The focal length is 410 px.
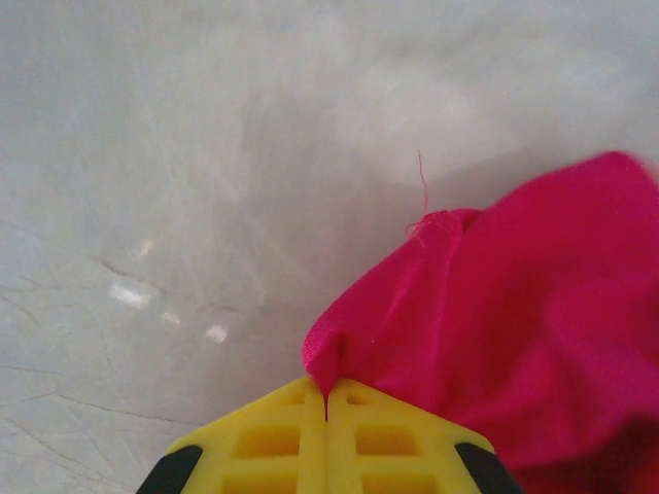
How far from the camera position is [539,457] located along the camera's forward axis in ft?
0.472

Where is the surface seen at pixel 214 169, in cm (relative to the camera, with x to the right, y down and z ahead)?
(-3.4, -2.5, 12.5)

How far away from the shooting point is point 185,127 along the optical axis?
121 millimetres

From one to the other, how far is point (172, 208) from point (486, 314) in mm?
110

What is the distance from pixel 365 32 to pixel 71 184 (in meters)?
0.100

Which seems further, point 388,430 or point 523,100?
point 523,100

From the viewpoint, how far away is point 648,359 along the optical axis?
0.461 ft

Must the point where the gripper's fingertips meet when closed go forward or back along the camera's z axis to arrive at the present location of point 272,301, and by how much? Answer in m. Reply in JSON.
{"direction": "forward", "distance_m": 0.045}

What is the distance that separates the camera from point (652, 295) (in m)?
0.137

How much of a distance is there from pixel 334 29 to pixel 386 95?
0.080ft

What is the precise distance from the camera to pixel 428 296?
128 mm

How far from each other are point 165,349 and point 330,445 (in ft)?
0.310

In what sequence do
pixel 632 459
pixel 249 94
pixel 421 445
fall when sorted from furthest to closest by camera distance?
pixel 632 459, pixel 249 94, pixel 421 445

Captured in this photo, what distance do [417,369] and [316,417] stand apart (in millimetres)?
66

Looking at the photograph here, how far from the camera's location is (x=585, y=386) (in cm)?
13.8

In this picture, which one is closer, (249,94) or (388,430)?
(388,430)

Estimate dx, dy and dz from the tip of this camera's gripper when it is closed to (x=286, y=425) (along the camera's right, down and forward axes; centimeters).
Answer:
(-0.7, -0.4, -2.2)

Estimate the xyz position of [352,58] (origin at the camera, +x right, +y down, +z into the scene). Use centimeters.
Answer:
(0.9, -5.7, 12.0)

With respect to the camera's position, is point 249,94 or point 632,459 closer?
point 249,94

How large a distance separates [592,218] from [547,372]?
5.4 cm

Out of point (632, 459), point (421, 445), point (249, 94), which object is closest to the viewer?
point (421, 445)

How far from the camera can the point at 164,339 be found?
0.138 metres

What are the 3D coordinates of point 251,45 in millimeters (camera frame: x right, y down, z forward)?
(-21, -59, 117)

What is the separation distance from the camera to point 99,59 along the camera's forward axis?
115 millimetres

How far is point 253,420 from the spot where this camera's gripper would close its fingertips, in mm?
26

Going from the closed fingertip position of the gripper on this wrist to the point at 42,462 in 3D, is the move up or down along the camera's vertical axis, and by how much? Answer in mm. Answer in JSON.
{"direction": "down", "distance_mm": 43}

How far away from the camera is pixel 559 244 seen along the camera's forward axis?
135mm
